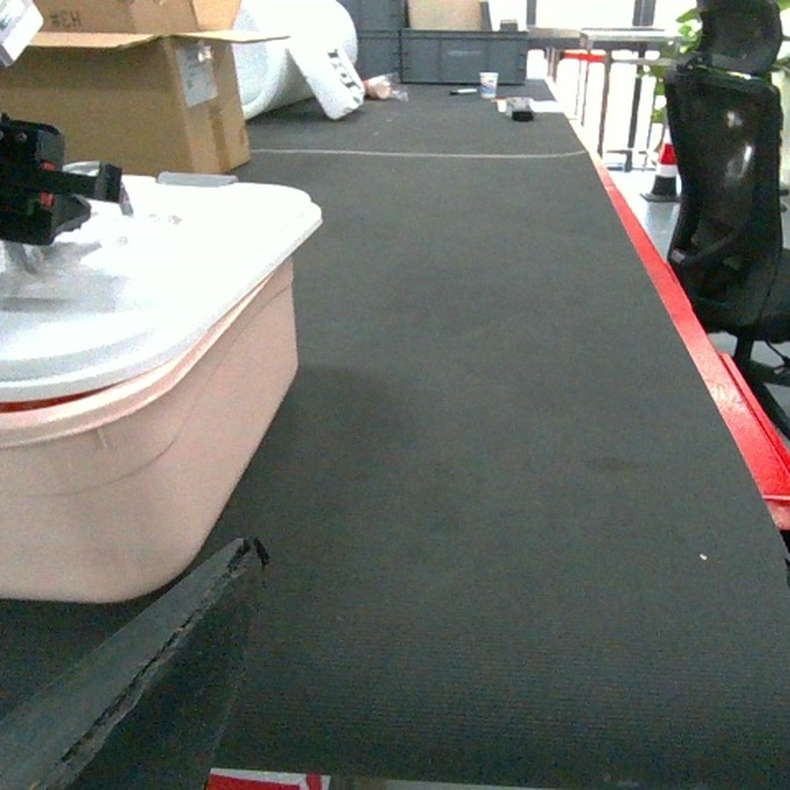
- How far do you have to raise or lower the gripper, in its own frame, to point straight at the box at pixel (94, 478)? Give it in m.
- In the gripper frame, the vertical correction needed to align with the box at pixel (94, 478) is 0.105 meters down.
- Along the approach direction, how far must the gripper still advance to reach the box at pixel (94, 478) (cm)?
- The fingertips would draw even with the box at pixel (94, 478) after a forward move of 16.2 centimeters.
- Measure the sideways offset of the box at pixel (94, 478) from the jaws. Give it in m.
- Measured left/right from the fingertips, the box at pixel (94, 478) sits 0.178 meters left.
